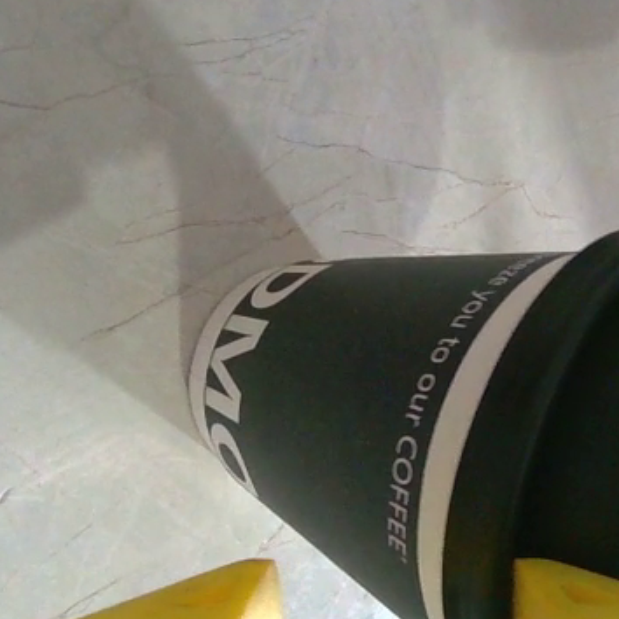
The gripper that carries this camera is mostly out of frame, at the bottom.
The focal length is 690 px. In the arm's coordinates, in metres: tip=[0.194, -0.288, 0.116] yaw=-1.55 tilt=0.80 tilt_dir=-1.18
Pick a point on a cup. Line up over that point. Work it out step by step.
Cup: pixel (364, 404)
Spot straight below the gripper: (106, 431)
Error right in the image ≈ 0.012 m
Error up in the image ≈ 0.021 m
Image right, in the arm's axes = (cos(yaw), sin(yaw)) = (cos(-1.55), sin(-1.55)) = (0.021, -1.000)
Image up, in the arm's axes = (-sin(yaw), cos(yaw)) = (1.000, 0.021)
Move = error right × image right + error up × image up = 0.012 × (0.021, -1.000) + 0.021 × (1.000, 0.021) = (0.021, -0.012) m
Target = tip + move = (0.194, -0.288) + (0.021, -0.012) = (0.215, -0.300) m
Distance to move = √(0.021² + (-0.012)²) = 0.024 m
Lined up already (within 0.02 m)? 0.024 ≥ 0.02, so no
